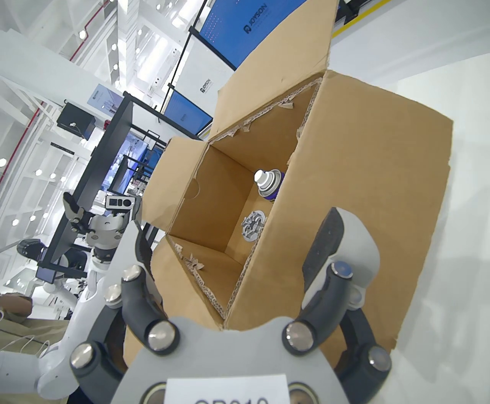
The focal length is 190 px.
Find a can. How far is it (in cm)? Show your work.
Position in the image: (268, 183)
Endpoints: (261, 196), (271, 170)
Size in the image = sqrt((271 - 261)^2 + (196 - 170)^2) = 28 px
Real size: about 4.0 cm
Distance = focal length * real size / size in the image = 190 * 4.0 / 28 = 27.1 cm
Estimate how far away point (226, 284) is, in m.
0.240
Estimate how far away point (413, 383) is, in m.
0.142
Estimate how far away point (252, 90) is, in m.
0.267
